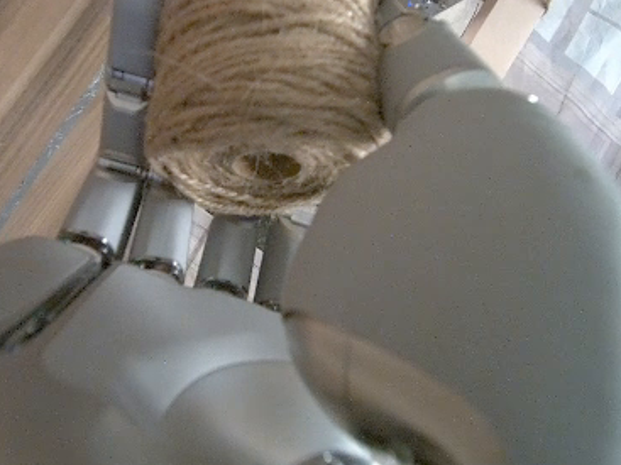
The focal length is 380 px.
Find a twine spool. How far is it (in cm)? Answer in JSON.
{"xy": [266, 109], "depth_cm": 8.7}
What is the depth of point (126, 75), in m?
0.105
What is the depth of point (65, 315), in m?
0.065
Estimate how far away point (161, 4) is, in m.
0.105
